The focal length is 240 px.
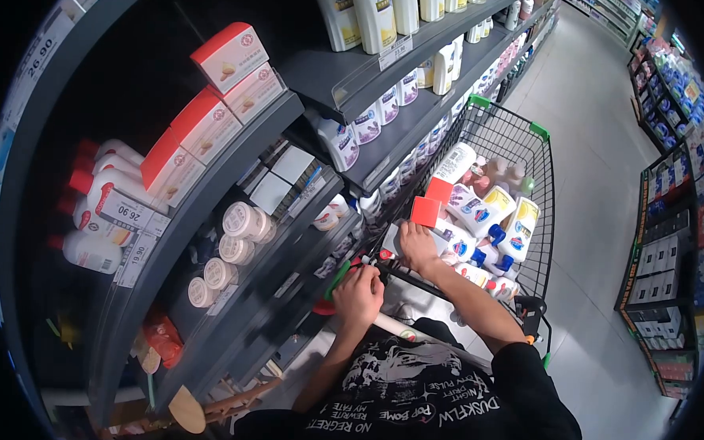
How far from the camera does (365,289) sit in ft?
1.34

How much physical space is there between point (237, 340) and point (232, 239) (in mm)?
403

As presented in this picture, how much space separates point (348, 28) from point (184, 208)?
0.44 metres

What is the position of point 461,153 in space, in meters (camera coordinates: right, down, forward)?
(0.347, -0.214, 0.702)

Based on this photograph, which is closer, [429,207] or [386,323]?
[386,323]

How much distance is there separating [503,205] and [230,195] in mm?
734

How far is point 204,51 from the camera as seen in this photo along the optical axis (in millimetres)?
184

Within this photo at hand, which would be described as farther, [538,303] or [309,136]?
[309,136]

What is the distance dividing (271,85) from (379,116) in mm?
475

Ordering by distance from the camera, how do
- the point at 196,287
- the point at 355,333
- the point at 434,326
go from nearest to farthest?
the point at 355,333, the point at 196,287, the point at 434,326

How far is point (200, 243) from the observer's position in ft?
1.50

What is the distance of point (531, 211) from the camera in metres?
0.60

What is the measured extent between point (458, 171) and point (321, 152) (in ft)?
1.43

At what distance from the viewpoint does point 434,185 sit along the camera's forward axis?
0.65 metres

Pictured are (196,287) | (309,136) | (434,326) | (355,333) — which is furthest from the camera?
(309,136)

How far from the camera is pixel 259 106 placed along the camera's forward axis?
265mm

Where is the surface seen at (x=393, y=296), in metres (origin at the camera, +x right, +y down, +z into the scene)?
(0.239, 0.437, 1.335)

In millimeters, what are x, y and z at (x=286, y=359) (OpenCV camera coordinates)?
(-367, 772, 1157)

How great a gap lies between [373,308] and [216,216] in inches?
14.65

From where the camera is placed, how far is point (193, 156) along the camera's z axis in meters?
0.23

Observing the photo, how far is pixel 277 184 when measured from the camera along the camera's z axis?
0.45 m

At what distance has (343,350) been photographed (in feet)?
1.25
